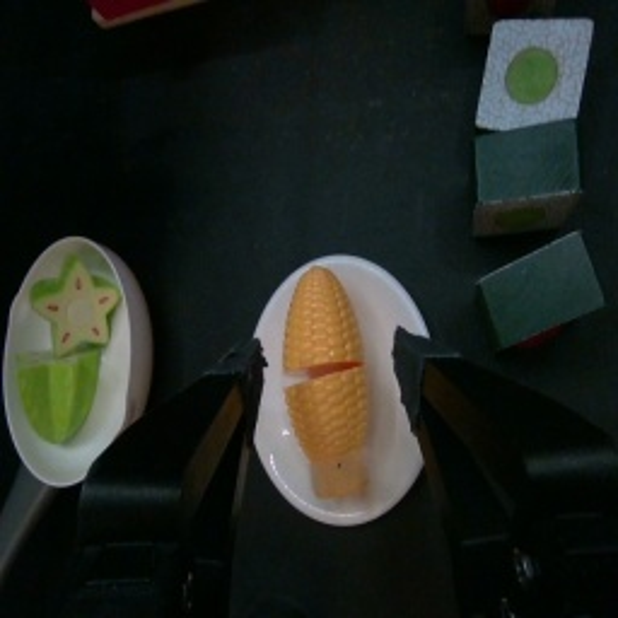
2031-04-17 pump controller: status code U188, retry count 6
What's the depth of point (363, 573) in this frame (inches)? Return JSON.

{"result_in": 8.1}

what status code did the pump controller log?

it logged status code U188.

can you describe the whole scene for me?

two dark gripper jaws reach in from the bottom, on either side of a white oval dish holding a yellow toy corn cob split in two. to the left is a white oval bowl with two green toy pieces, one with a star-shaped face. several blocks lie on the dark surface at the right, and part of a red object shows at the top left.

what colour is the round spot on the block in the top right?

the round spot is green.

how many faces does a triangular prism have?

a triangular prism has five faces.

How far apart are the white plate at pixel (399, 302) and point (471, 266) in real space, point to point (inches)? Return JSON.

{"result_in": 1.5}

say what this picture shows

a toy corn cob in two pieces sits on a white oval dish between the dark jaws of a gripper, with other toy pieces and blocks around it.

